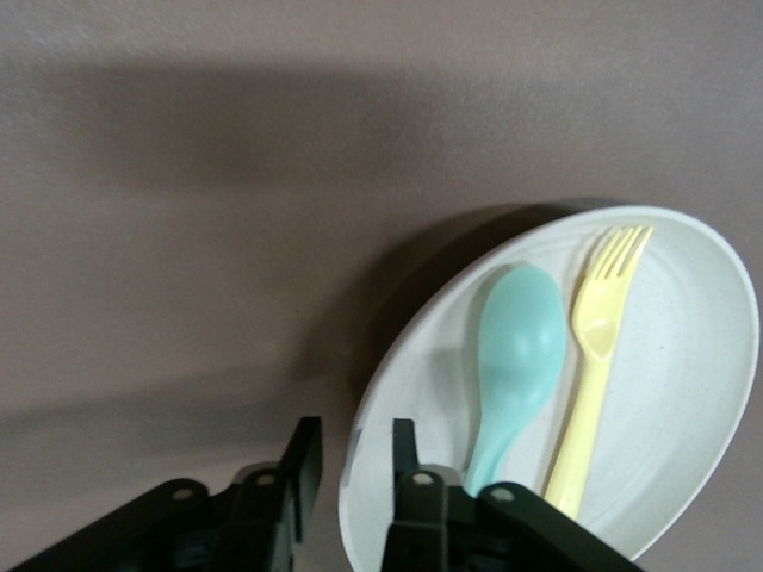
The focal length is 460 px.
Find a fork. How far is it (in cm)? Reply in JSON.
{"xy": [600, 300], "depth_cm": 19.0}
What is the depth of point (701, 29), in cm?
17.0
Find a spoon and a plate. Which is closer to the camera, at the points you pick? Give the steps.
Spoon: at (522, 322), depth ≈ 16.6 cm
Plate: at (684, 362), depth ≈ 22.4 cm
Comparison: 16.6 < 22.4
Answer: spoon
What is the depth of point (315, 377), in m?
0.167
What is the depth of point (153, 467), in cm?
15.4
